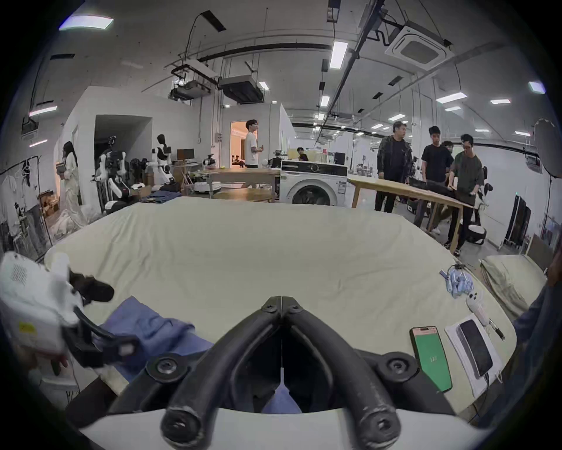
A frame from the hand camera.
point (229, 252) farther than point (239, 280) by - 0.116 metres
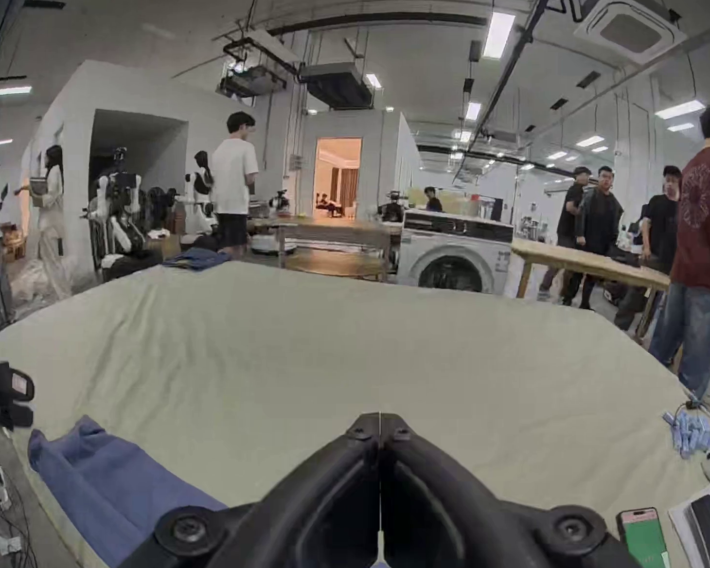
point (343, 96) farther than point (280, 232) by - 3.187 metres
